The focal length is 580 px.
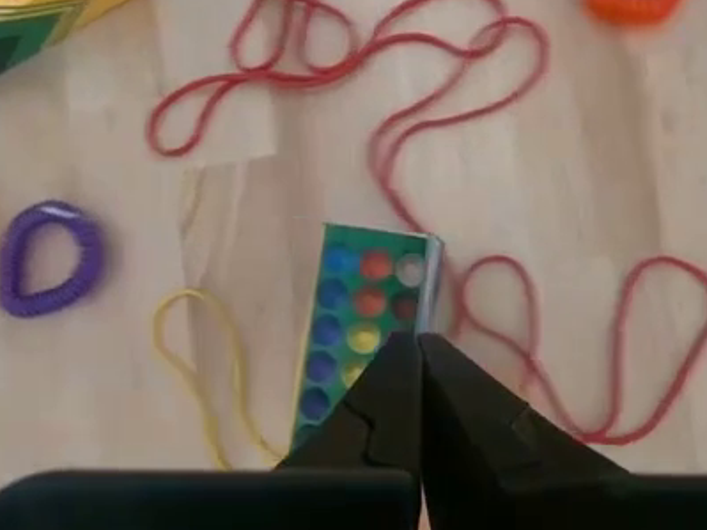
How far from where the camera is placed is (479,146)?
0.22m

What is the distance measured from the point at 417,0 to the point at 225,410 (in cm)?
18.1

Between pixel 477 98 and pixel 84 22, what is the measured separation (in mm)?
174

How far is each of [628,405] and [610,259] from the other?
53 millimetres

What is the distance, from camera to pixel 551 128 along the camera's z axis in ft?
0.70

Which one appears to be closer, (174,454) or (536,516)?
(536,516)

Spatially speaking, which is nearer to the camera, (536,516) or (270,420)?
(536,516)

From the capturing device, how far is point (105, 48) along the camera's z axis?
253 mm

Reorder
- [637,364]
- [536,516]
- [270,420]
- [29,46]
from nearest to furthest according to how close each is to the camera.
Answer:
[536,516] → [637,364] → [270,420] → [29,46]

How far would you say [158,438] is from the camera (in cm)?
24.0

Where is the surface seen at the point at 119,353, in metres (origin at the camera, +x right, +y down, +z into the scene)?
(-0.098, 0.037, 0.245)

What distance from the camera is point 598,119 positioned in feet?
0.69

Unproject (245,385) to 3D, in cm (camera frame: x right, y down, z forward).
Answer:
(-4.3, 4.9, 23.4)

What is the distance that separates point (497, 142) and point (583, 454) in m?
0.17

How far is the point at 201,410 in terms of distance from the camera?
237mm

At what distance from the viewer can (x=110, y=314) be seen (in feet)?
0.81

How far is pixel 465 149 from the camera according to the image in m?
0.22

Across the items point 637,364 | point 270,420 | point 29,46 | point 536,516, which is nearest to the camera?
point 536,516

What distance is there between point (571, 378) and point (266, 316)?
0.12 meters

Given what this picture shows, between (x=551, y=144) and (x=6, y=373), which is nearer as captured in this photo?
(x=551, y=144)

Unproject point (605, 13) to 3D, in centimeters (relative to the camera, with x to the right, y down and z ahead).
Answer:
(9.5, -9.4, 21.1)

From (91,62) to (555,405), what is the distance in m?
0.24

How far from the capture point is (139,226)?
246mm
